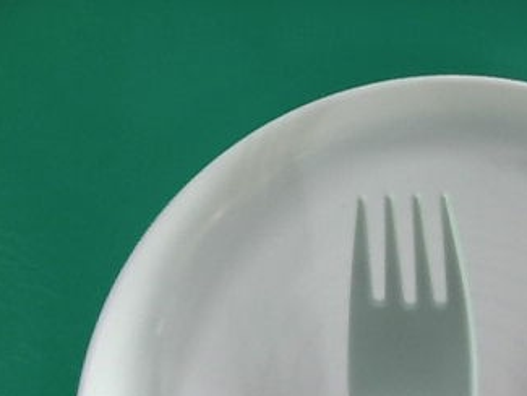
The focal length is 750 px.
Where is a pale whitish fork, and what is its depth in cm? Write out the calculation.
Location: (411, 348)
Edges: (349, 344), (474, 344)
Size in pixels = 474 − 349 = 125 px
True size ≈ 2.6 cm
Distance from the camera = focal length × true size / size in pixels = 750 × 2.6 / 125 = 15.6 cm
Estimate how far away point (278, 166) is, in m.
0.191
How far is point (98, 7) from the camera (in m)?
0.205
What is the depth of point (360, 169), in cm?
19.4
